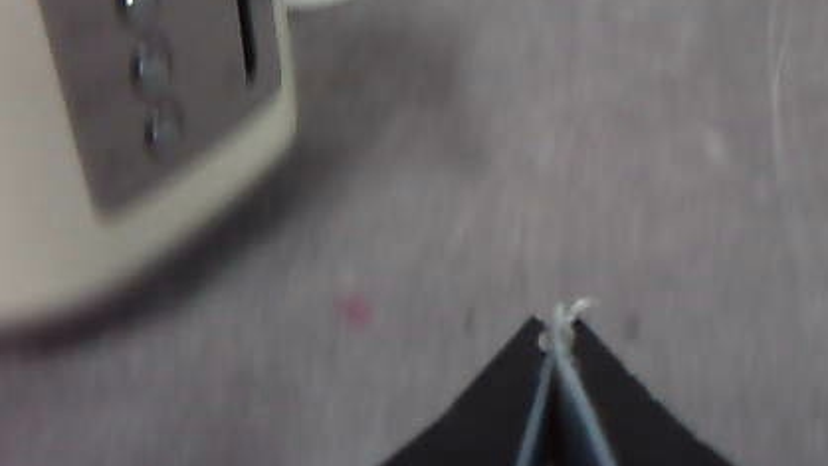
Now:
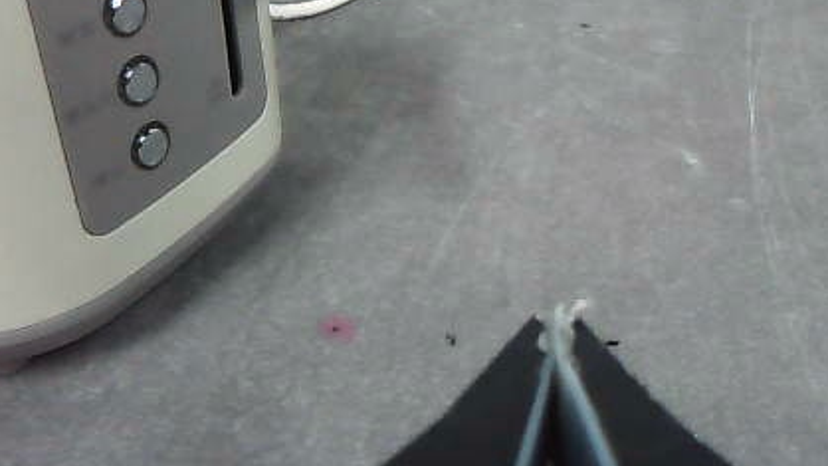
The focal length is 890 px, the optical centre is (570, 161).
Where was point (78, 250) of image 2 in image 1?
[87, 233]
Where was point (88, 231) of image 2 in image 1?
[98, 215]
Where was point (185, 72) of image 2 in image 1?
[199, 51]
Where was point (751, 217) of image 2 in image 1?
[774, 201]
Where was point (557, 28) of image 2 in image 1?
[576, 14]
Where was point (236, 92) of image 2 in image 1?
[251, 76]
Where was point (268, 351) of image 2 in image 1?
[284, 335]
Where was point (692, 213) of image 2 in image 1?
[713, 197]
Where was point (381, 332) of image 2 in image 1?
[397, 315]
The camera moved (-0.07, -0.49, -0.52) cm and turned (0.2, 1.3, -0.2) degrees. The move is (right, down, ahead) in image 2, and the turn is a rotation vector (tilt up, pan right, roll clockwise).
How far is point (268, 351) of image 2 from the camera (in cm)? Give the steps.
Same point in image 1: (284, 335)
Lens distortion: small
Corrected for the turn = (284, 335) rotated by (-0.2, -1.3, 0.2) degrees = (261, 339)
Parallax in y = 339 - 351 = -12 px
Pixels from centre = 339 - 161 = 178 px
Depth = (focal length * move down - pixels from centre * move ahead) / parallax = (890 * (-0.49) - 178 * (-0.52)) / (-12) = (-436.1 - (-92.56)) / (-12) = -343.54 / (-12) = 28.6 cm
